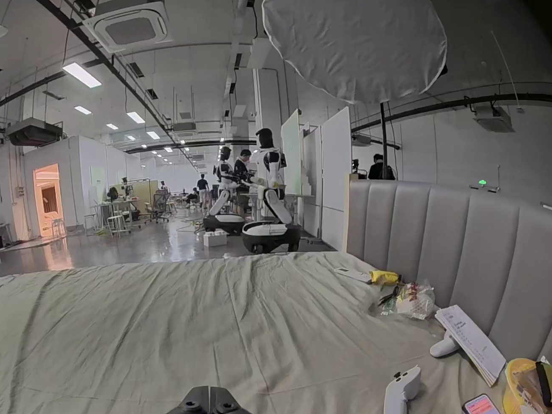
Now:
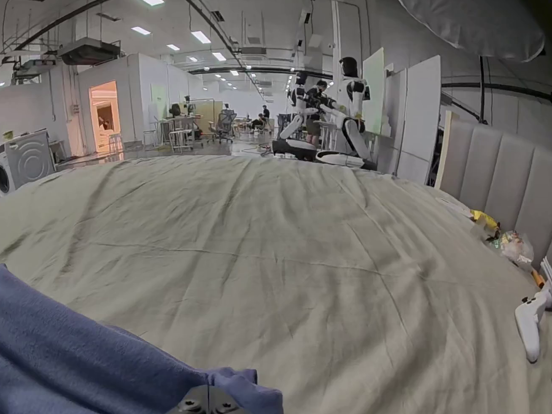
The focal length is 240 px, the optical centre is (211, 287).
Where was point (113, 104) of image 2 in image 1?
[56, 186]
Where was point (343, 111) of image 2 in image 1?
[262, 183]
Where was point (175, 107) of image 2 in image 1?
[113, 191]
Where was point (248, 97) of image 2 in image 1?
[184, 171]
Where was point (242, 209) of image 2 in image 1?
[130, 348]
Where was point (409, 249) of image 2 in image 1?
[266, 362]
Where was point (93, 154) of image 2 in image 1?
[38, 238]
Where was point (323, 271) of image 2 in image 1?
[172, 407]
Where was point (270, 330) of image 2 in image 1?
out of view
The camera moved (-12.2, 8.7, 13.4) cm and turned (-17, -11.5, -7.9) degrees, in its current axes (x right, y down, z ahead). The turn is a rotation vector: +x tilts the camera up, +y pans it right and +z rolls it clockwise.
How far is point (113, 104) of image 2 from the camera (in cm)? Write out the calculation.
In image 1: (56, 186)
Lens distortion: too large to triangulate
Estimated depth: about 524.9 cm
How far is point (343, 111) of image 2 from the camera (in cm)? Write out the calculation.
In image 1: (262, 183)
Lens distortion: too large to triangulate
Estimated depth: about 178.4 cm
